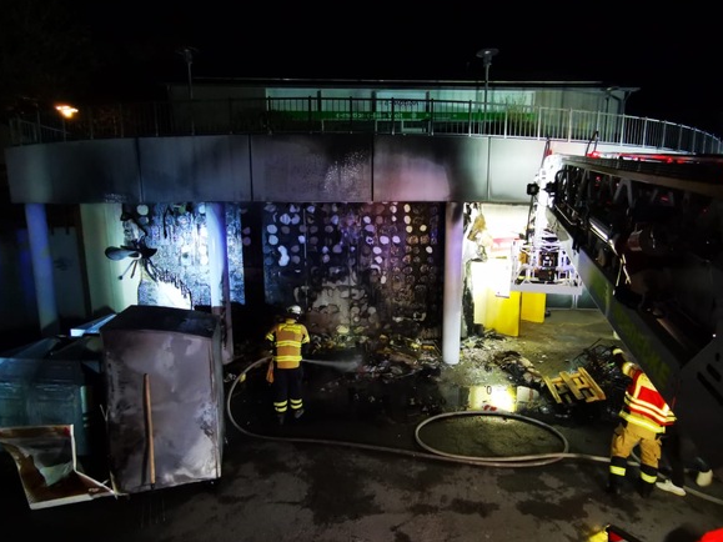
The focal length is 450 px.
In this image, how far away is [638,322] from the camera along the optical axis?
9.28ft

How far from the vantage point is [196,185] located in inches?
374

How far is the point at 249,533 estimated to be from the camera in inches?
205

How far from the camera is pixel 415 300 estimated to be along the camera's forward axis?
38.0ft

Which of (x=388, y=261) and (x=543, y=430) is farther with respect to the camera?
(x=388, y=261)

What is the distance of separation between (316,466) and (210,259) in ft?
17.7

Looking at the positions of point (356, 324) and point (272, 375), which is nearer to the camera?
point (272, 375)

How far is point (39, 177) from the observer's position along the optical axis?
10610mm

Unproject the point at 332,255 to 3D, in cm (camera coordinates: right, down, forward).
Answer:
(-72, -40, 1151)

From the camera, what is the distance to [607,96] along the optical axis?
554 inches

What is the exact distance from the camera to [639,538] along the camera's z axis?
4.99 meters

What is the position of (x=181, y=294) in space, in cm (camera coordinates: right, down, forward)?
(-468, 61, 1186)

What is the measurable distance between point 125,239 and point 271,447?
8006 mm

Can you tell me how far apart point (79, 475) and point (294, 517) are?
8.90 feet

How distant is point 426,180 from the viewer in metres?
9.27

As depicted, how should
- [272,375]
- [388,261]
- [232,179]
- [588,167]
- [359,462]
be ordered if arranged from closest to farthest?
1. [588,167]
2. [359,462]
3. [272,375]
4. [232,179]
5. [388,261]

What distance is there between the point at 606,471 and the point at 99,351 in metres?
7.66

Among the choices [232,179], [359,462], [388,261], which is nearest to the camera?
[359,462]

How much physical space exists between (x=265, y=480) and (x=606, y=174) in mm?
5649

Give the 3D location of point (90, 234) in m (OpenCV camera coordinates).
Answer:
(-6.96, -0.95, 11.82)

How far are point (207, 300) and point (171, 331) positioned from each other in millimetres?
6267

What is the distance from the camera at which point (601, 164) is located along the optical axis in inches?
171

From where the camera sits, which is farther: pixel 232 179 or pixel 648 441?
pixel 232 179
